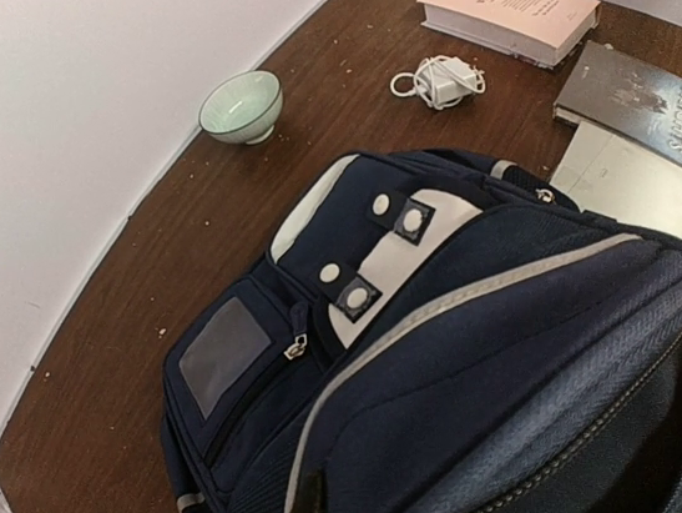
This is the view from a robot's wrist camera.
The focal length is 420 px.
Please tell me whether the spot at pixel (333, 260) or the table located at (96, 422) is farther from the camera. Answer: table located at (96, 422)
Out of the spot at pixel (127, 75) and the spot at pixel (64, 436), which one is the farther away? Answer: spot at pixel (127, 75)
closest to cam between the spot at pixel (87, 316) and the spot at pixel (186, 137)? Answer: spot at pixel (87, 316)
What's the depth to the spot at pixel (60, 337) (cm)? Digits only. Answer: 48.1
